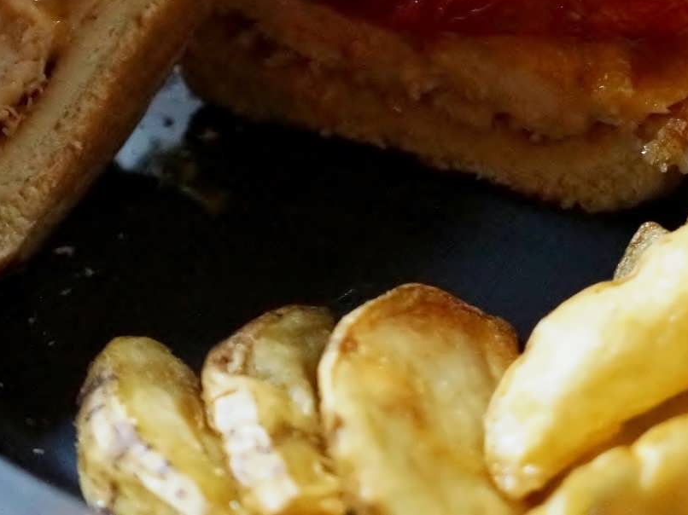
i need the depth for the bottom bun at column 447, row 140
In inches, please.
12.7 inches
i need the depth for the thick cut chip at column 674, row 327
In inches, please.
9.1 inches
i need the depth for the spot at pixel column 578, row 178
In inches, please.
12.2 inches
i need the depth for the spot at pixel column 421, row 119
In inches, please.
12.8 inches
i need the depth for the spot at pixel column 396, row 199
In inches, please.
12.4 inches
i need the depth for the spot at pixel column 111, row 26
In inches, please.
11.9 inches
